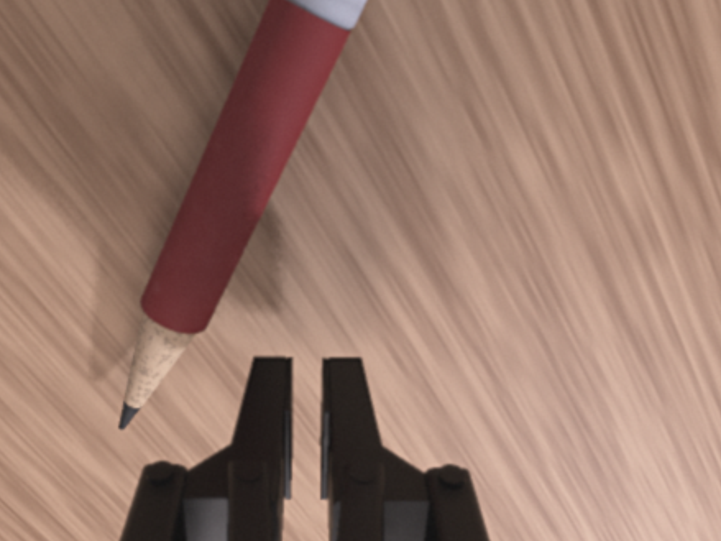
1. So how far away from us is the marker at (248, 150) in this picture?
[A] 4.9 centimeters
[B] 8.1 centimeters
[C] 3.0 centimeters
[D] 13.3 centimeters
[D]
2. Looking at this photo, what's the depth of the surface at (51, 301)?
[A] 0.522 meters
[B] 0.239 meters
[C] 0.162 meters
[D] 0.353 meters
[C]
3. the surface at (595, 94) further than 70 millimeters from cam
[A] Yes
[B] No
[A]
